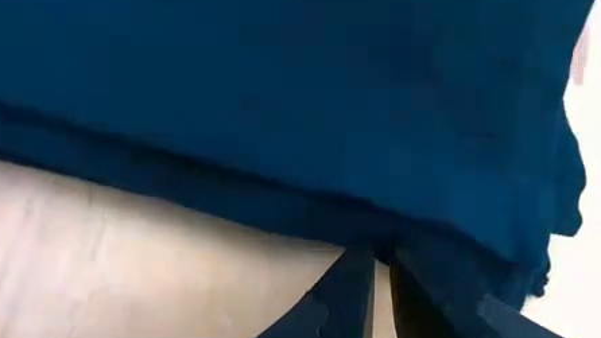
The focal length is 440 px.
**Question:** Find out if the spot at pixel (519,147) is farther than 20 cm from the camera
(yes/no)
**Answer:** No

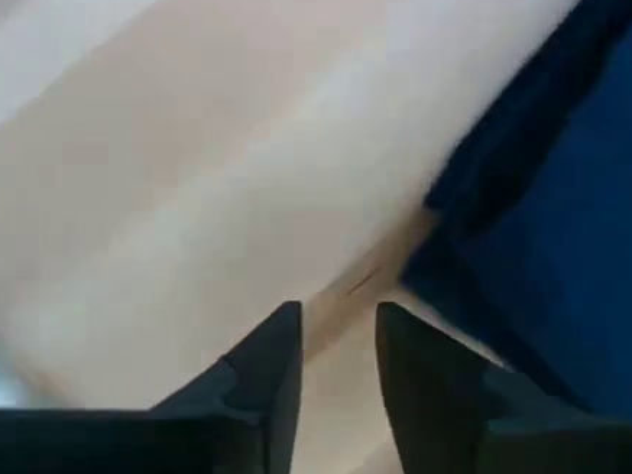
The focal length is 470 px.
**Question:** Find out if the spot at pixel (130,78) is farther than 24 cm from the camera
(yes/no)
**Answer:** No

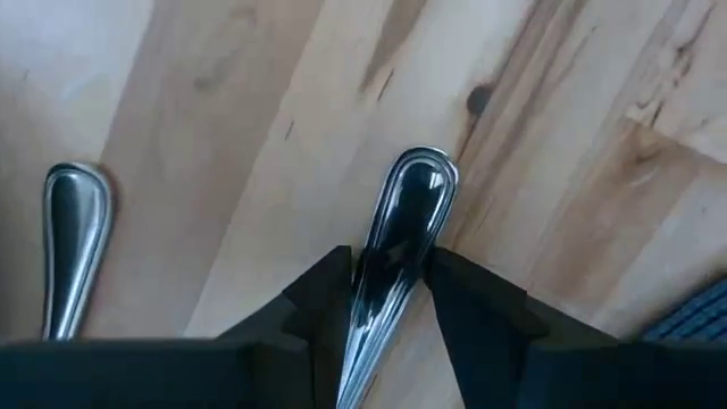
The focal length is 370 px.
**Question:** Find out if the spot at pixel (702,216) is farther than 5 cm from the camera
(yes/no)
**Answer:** Yes

